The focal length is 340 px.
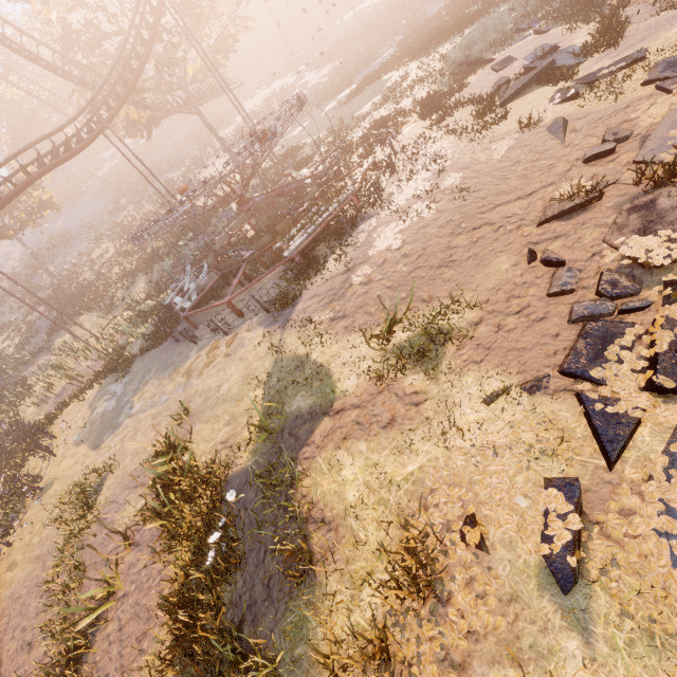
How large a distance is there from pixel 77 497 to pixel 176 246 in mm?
21411

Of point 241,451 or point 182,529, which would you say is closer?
point 182,529

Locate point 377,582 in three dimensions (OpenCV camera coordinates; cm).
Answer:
(50, 319, 443)

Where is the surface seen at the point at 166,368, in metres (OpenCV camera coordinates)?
(-7.07, 1.24, 13.93)

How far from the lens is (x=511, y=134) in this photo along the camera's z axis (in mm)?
10883

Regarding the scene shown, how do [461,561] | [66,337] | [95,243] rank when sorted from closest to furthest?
[461,561], [66,337], [95,243]

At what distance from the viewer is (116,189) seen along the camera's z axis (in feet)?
170

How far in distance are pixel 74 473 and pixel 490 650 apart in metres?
14.1

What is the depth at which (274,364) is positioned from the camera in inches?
361

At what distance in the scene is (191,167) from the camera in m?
44.5

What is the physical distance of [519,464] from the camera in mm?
4355

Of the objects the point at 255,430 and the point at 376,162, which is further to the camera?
the point at 376,162

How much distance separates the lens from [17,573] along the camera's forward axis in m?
9.66

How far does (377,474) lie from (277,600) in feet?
7.56

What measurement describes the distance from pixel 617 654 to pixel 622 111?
36.3 feet

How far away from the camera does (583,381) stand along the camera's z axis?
483 centimetres

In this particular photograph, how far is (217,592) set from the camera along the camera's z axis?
563cm

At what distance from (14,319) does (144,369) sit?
3476 cm

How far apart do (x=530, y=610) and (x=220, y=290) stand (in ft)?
56.7

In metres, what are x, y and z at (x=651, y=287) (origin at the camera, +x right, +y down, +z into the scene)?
(4.81, -0.79, 5.21)

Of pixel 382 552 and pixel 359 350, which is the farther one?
pixel 359 350

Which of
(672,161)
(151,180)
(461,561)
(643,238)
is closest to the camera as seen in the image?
(461,561)

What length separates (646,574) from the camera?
10.9 ft
